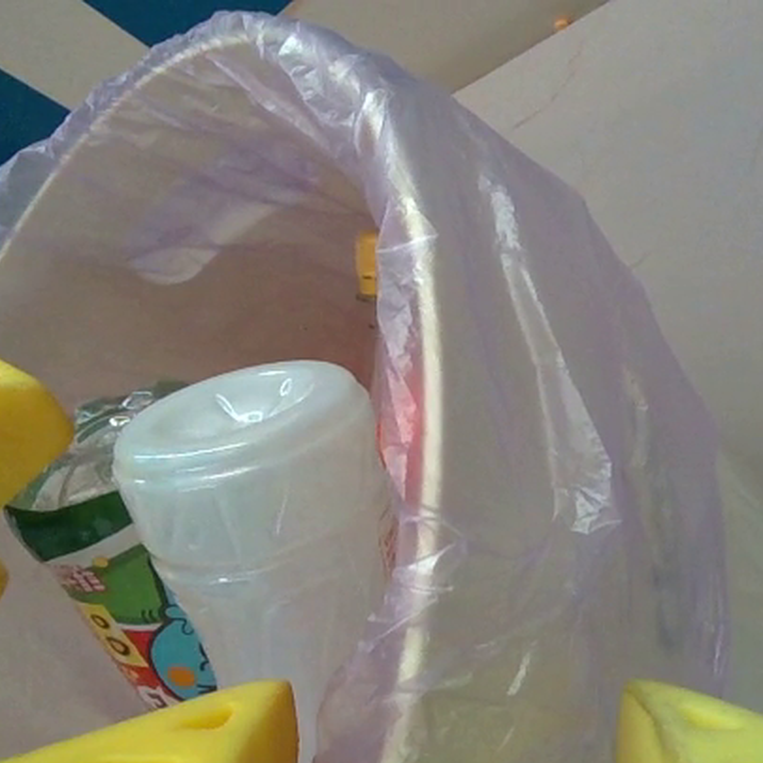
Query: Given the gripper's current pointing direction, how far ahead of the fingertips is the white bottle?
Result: approximately 5.1 cm
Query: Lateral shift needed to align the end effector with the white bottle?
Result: left by 3.8 cm
